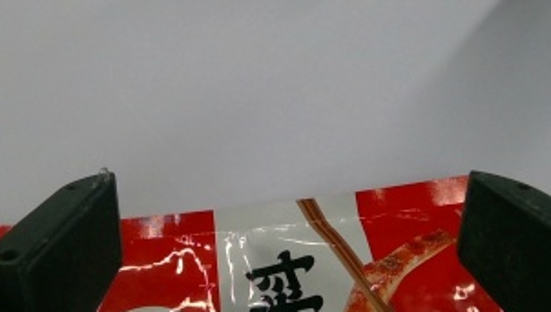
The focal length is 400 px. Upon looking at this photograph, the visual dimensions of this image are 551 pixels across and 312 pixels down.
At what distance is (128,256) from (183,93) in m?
0.101

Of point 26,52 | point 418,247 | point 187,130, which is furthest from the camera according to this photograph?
point 26,52

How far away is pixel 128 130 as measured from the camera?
20.4 centimetres

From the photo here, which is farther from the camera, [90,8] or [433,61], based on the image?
[90,8]

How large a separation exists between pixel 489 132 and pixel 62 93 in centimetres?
22.9

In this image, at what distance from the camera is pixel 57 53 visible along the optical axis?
0.802 feet

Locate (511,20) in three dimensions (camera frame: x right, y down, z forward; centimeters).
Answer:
(13.9, -8.0, 24.6)

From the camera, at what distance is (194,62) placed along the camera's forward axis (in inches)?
9.21

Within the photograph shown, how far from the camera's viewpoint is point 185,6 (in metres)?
0.269

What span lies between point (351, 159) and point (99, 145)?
5.00 inches

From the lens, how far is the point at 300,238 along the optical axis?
6.07 inches

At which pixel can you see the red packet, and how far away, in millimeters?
(289, 296), 142 millimeters

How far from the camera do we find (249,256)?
6.01 inches

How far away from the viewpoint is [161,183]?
0.183 meters

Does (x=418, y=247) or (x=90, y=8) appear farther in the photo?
(x=90, y=8)

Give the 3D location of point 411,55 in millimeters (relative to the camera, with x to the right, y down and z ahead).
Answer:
(76, -56, 231)

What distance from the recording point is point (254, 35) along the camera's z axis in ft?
0.812

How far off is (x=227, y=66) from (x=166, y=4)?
8.2 cm
